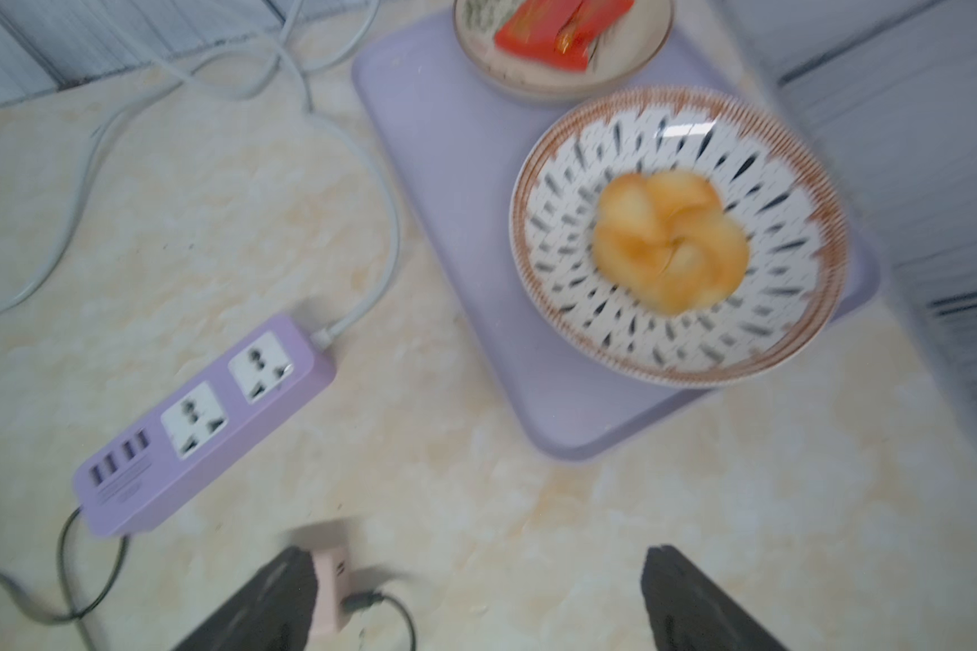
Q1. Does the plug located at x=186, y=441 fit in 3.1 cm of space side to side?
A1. no

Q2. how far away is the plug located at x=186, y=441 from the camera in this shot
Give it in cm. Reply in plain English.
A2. Its depth is about 22.5 cm.

